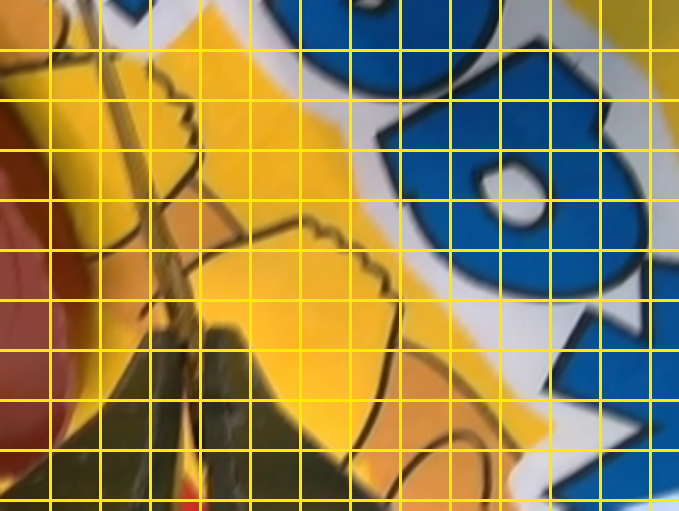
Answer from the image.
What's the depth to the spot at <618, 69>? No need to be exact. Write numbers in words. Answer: Fifteen centimetres
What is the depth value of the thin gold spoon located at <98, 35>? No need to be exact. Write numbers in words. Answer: Nineteen centimetres
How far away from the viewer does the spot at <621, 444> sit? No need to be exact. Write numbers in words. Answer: Twenty centimetres
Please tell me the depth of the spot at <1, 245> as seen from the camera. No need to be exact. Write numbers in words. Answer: Twenty-four centimetres
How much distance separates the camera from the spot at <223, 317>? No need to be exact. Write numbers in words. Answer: Twenty-two centimetres
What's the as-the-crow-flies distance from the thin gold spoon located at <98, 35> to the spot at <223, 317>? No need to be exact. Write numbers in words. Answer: Seven centimetres
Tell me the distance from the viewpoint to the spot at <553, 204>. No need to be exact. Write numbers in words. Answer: Seventeen centimetres
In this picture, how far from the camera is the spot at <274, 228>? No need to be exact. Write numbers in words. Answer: Twenty centimetres
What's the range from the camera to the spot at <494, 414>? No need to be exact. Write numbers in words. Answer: Twenty-one centimetres
